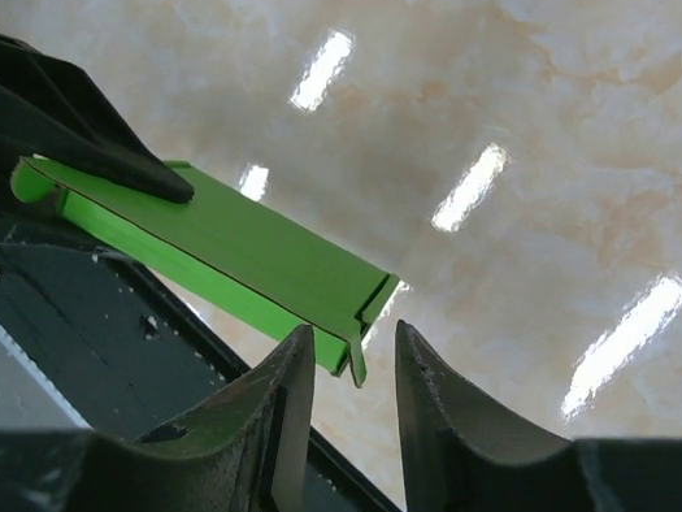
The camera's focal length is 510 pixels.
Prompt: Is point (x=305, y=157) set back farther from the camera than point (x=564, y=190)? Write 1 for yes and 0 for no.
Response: 1

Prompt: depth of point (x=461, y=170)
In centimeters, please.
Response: Looks like 27.6 cm.

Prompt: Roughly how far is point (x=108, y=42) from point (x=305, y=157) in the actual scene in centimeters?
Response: approx 17.2 cm

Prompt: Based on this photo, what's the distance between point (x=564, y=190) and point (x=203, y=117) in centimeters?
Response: The distance is about 22.6 cm.

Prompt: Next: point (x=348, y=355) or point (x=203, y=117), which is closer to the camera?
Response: It's point (x=348, y=355).

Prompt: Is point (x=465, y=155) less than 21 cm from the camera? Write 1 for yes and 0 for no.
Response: 0

